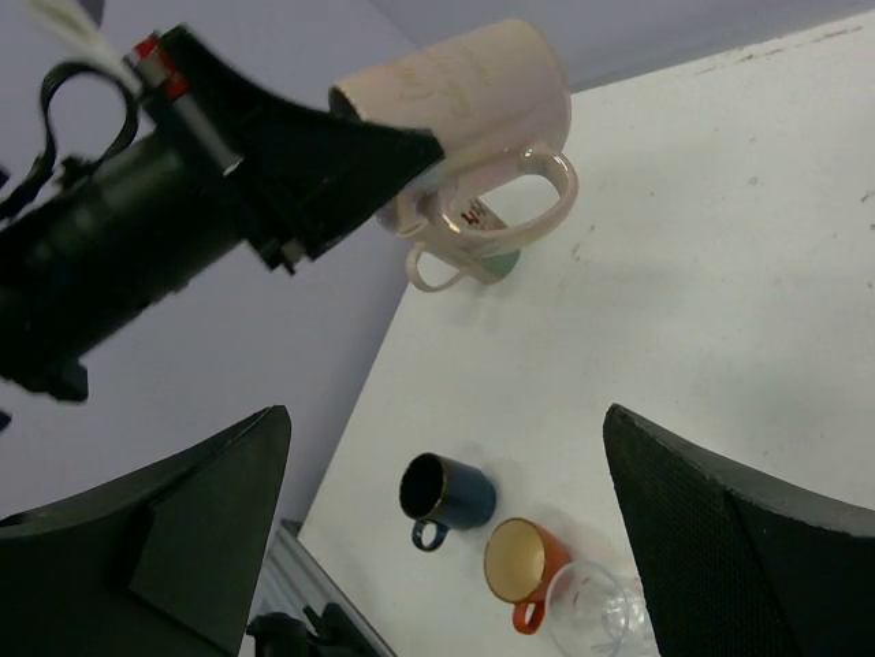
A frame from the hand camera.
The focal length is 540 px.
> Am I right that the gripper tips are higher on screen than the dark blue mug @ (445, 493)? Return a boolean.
True.
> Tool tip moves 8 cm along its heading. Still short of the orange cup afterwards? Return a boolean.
False
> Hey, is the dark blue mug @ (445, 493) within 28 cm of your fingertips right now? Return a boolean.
False
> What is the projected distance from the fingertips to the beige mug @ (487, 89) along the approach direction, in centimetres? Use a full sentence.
The axial distance from the jaws to the beige mug @ (487, 89) is 18.1 cm.
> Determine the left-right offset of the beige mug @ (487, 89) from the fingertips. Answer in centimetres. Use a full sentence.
The TCP must translate sideways to align with the beige mug @ (487, 89), by 2.0 cm right.
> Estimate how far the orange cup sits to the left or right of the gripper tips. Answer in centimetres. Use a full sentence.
The arm's lateral step to align the jaws with the orange cup is 6.1 cm right.
